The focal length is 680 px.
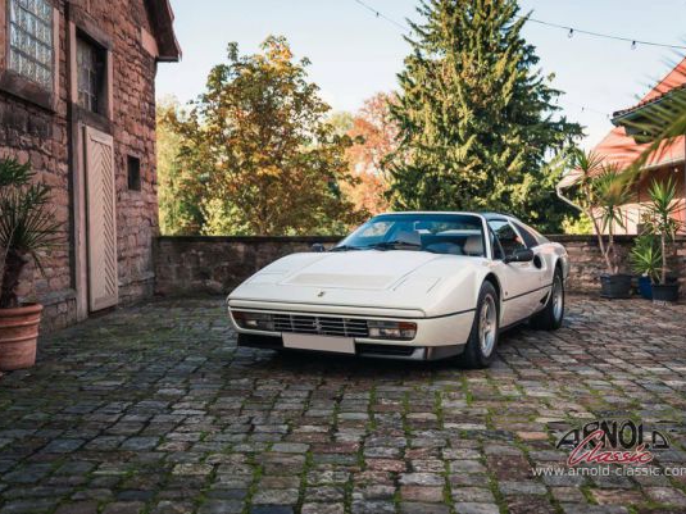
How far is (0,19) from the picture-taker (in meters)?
6.71

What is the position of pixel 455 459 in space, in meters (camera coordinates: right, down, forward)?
(0.52, 0.94, 3.16)

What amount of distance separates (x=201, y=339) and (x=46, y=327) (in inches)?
74.6

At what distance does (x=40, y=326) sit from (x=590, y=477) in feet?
20.4

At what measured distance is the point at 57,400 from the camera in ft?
14.5

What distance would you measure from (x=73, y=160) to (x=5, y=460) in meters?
5.94

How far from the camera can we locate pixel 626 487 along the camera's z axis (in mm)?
2776

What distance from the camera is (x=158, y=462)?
10.4 ft

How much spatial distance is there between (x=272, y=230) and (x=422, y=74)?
291 inches

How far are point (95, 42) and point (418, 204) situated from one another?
11.7 m

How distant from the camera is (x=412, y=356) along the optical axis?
185 inches

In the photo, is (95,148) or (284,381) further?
(95,148)

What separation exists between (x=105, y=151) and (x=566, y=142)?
47.3 feet

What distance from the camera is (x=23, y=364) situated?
551cm

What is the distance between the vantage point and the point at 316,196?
74.1ft

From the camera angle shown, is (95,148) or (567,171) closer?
(95,148)

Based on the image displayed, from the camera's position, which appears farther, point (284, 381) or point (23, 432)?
point (284, 381)

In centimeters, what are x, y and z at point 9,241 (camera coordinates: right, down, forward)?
(-260, -12, 541)

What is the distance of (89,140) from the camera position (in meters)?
8.91

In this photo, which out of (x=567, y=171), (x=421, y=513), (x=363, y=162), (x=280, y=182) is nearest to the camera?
(x=421, y=513)

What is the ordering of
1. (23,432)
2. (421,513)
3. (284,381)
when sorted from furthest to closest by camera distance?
1. (284,381)
2. (23,432)
3. (421,513)

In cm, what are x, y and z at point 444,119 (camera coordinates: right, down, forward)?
(289, -391, 1941)

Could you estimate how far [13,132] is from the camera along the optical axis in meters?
7.11
